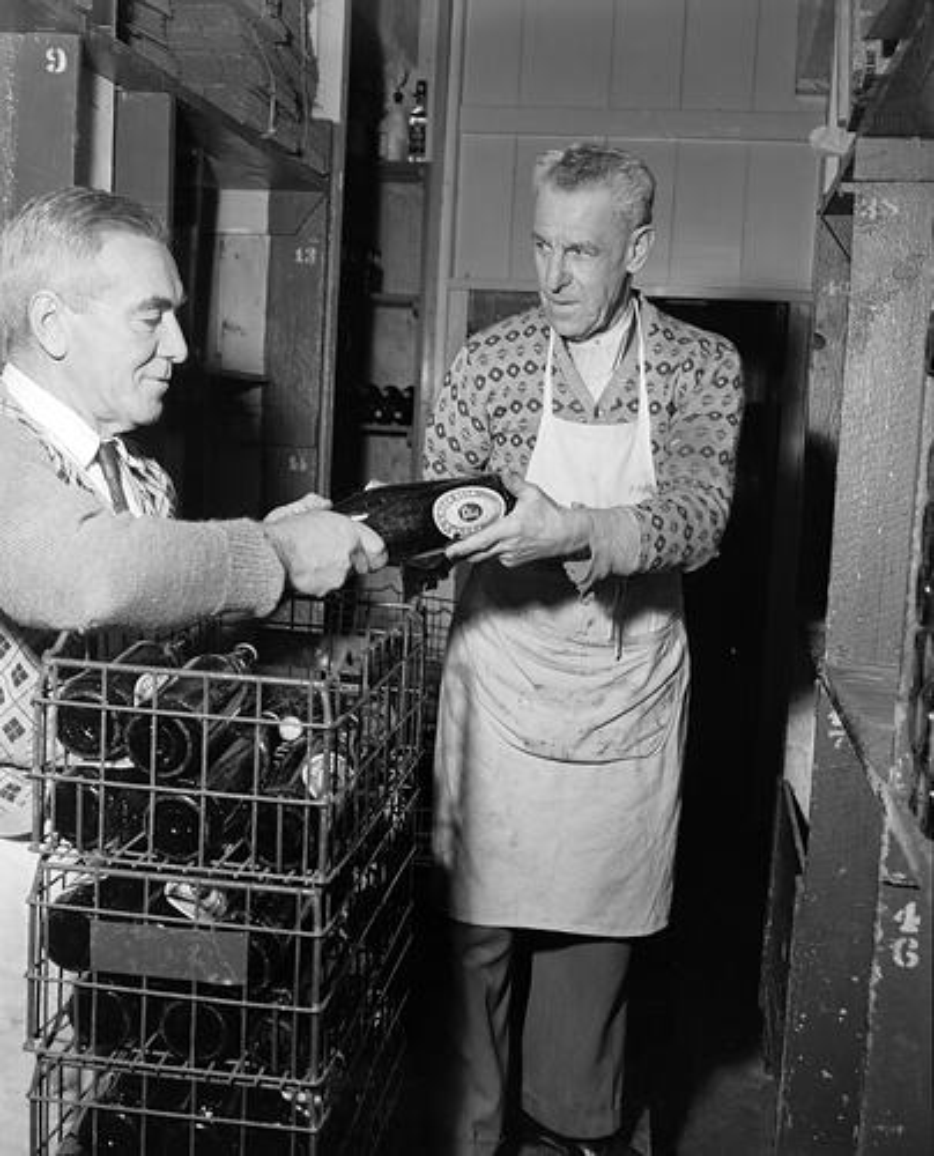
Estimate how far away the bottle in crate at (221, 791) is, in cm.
138.8
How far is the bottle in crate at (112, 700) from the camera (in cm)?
141.1
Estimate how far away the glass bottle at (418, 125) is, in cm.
522.7
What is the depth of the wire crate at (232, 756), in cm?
139.6
